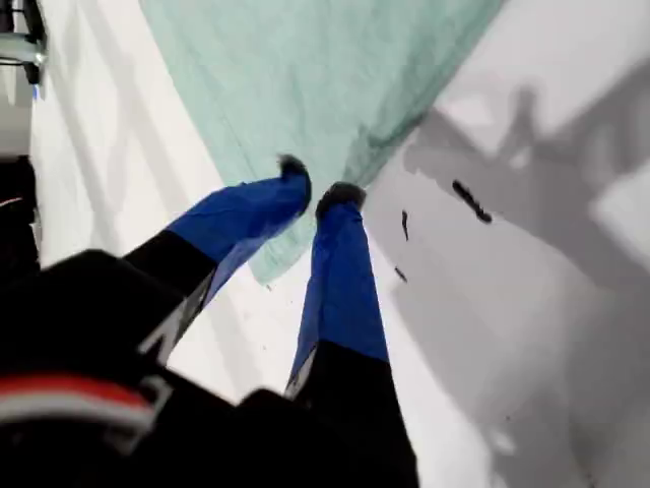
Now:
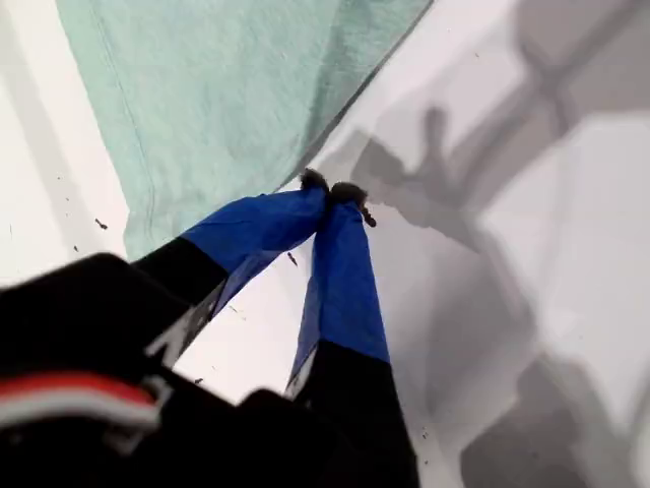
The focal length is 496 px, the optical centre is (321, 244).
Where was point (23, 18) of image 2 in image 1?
[156, 97]
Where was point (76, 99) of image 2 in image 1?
[198, 160]
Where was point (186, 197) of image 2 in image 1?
[291, 237]
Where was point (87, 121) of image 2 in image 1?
[208, 178]
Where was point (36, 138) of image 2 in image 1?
[169, 202]
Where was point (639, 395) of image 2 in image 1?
out of view
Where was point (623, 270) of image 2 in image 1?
out of view
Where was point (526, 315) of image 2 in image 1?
out of view
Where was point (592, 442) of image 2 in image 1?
out of view
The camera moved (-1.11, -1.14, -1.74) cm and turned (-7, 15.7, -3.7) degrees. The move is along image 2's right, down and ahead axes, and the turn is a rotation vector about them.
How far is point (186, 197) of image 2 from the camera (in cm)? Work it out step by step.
Same point in image 1: (291, 237)
Lens distortion: small
Corrected for the turn = (291, 237) rotated by (7, -15.7, 3.7) degrees = (150, 167)
Shift in x = 150 − 186 = -36 px
Pixels from centre = 150 − 321 = -171 px
Depth = (focal length × move right − pixels from centre × move ahead) / shift = (496 × (-1.11) − (-171) × (-1.74)) / (-36) = (-550.56 − 297.54) / (-36) = -848.1 / (-36) = 23.6 cm
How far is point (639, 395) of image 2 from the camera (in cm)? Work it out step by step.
Same point in image 1: out of view, so can't triangulate
Depth ≈ 14.8 cm
